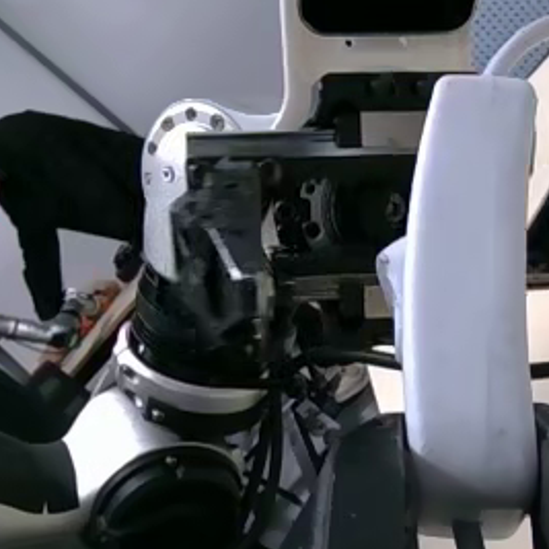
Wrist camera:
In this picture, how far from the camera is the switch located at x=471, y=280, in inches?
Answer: 3.6 in
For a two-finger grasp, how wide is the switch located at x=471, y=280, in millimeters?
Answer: 14 mm
